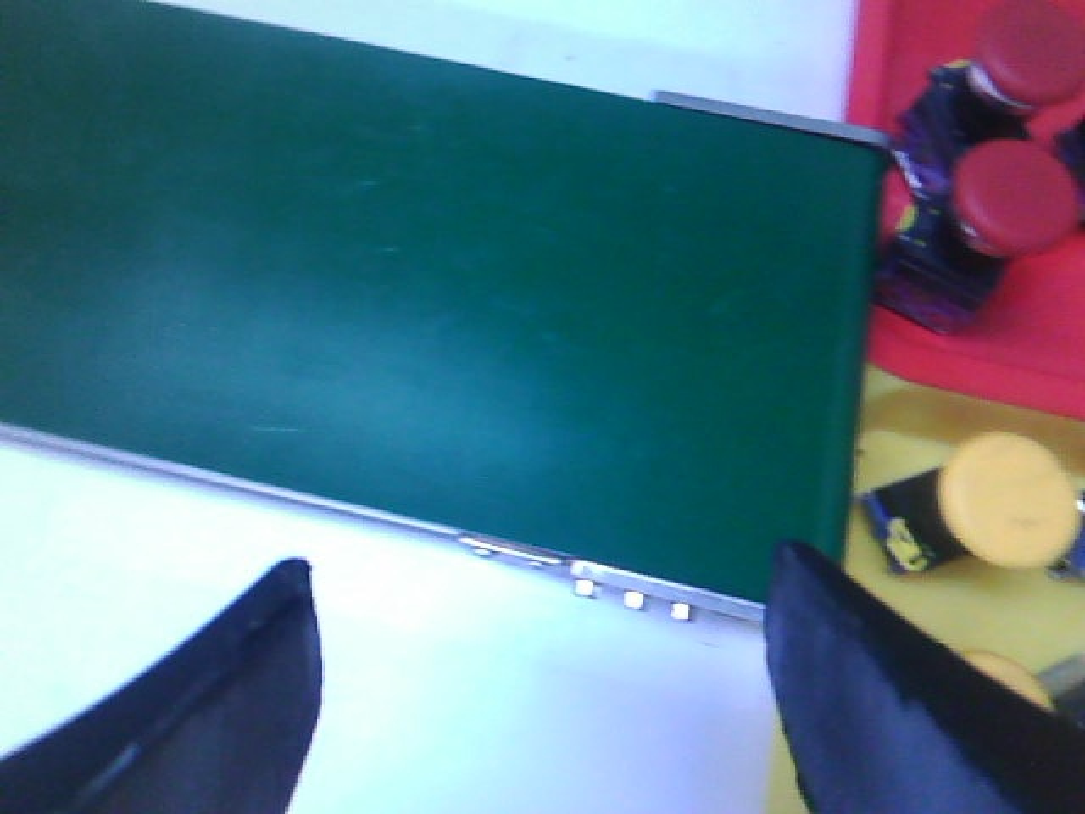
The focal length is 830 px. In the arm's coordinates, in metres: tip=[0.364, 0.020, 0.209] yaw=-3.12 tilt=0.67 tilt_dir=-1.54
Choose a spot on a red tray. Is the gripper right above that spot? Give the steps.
Red tray: pixel (1019, 355)
Going straight down, the gripper lands at: (559, 639)
Error right in the picture ≈ 0.177 m
Error up in the picture ≈ 0.101 m
Picture right, in the arm's axes = (cos(yaw), sin(yaw)) = (cos(-3.12), sin(-3.12)) = (-1.000, -0.022)
Picture up, in the arm's axes = (-sin(yaw), cos(yaw)) = (0.022, -1.000)
Move = error right * picture right + error up * picture up = 0.177 * (-1.000, -0.022) + 0.101 * (0.022, -1.000) = (-0.175, -0.105) m
Target = tip + move = (0.364, 0.020) + (-0.175, -0.105) = (0.189, -0.085) m
Distance to move = sqrt((-0.175)^2 + (-0.105)^2) = 0.204 m
Lined up (within 0.02 m)? 0.204 >= 0.02, so no
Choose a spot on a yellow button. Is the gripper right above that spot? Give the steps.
Yellow button: pixel (1007, 499)
Going straight down, the gripper lands at: (559, 639)
Error right in the picture ≈ 0.126 m
Error up in the picture ≈ 0.035 m
Picture right, in the arm's axes = (cos(yaw), sin(yaw)) = (cos(-3.12), sin(-3.12)) = (-1.000, -0.022)
Picture up, in the arm's axes = (-sin(yaw), cos(yaw)) = (0.022, -1.000)
Move = error right * picture right + error up * picture up = 0.126 * (-1.000, -0.022) + 0.035 * (0.022, -1.000) = (-0.125, -0.038) m
Target = tip + move = (0.364, 0.020) + (-0.125, -0.038) = (0.239, -0.018) m
Distance to move = sqrt((-0.125)^2 + (-0.038)^2) = 0.131 m
Lined up (within 0.02 m)? 0.131 >= 0.02, so no
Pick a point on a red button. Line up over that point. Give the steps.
Red button: pixel (1014, 194)
Going straight down, the gripper lands at: (559, 639)
Error right in the picture ≈ 0.141 m
Error up in the picture ≈ 0.127 m
Picture right, in the arm's axes = (cos(yaw), sin(yaw)) = (cos(-3.12), sin(-3.12)) = (-1.000, -0.022)
Picture up, in the arm's axes = (-sin(yaw), cos(yaw)) = (0.022, -1.000)
Move = error right * picture right + error up * picture up = 0.141 * (-1.000, -0.022) + 0.127 * (0.022, -1.000) = (-0.138, -0.130) m
Target = tip + move = (0.364, 0.020) + (-0.138, -0.130) = (0.226, -0.110) m
Distance to move = sqrt((-0.138)^2 + (-0.130)^2) = 0.190 m
Lined up before the move (within 0.02 m)? 0.190 >= 0.02, so no
